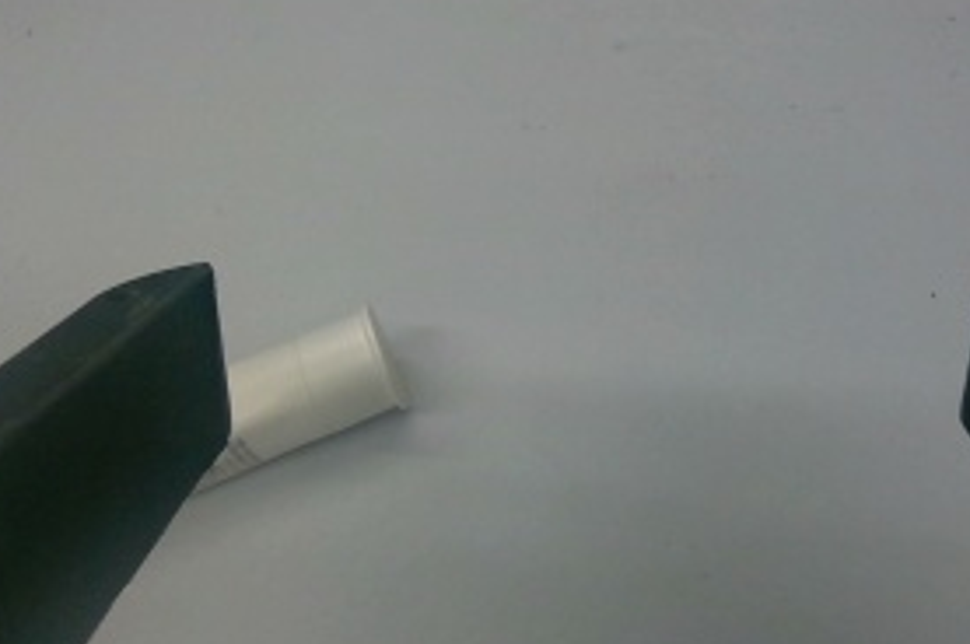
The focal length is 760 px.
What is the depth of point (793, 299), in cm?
19.9
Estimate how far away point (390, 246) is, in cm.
22.5
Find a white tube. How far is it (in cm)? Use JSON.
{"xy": [313, 386], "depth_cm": 17.1}
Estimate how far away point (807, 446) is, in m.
0.17
